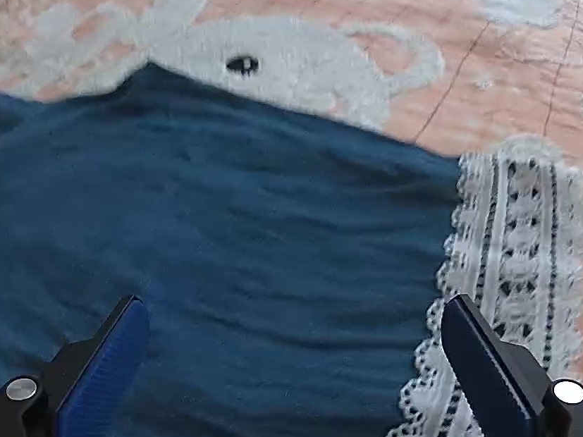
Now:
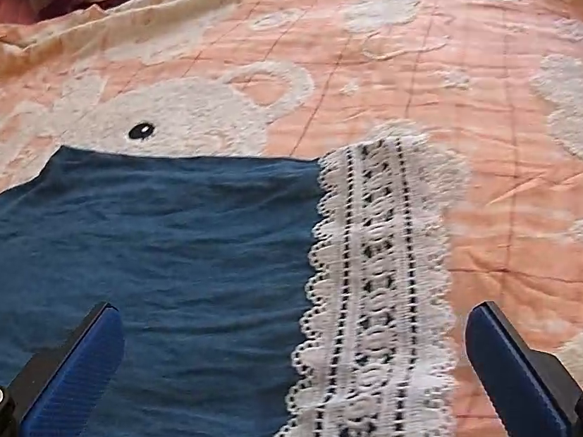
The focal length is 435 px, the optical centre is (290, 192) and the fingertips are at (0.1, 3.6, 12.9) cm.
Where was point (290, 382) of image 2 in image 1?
[389, 422]
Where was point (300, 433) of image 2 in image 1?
out of view
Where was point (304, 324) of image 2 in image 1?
[419, 356]
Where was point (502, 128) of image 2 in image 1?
out of view
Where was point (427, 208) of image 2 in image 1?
[572, 254]
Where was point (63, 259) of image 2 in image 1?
[127, 196]
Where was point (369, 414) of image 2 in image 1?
out of view
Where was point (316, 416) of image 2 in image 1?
out of view
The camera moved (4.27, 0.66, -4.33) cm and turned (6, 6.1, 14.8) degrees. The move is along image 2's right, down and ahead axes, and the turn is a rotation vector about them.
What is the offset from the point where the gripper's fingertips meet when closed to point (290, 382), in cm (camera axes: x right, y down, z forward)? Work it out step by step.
Match in image 1: (389, 422)
Lens distortion: too large to triangulate
Depth by eye ≈ 17.1 cm
Right of the camera ≈ 0.0 cm
Down from the camera ≈ 8.0 cm
Offset = (right, down, depth) - fingertips = (0.0, 8.0, 17.1) - (0.1, 3.6, 12.9) = (-0.1, 4.4, 4.2) cm
Between the fingers? no
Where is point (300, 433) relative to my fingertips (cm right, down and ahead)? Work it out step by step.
Match in image 1: out of view, so can't triangulate
Depth by eye ≈ 14.8 cm
Right of the camera ≈ 0.4 cm
Down from the camera ≈ 9.3 cm
Offset = (right, down, depth) - fingertips = (0.4, 9.3, 14.8) - (0.1, 3.6, 12.9) = (0.3, 5.7, 1.9) cm
Between the fingers? no
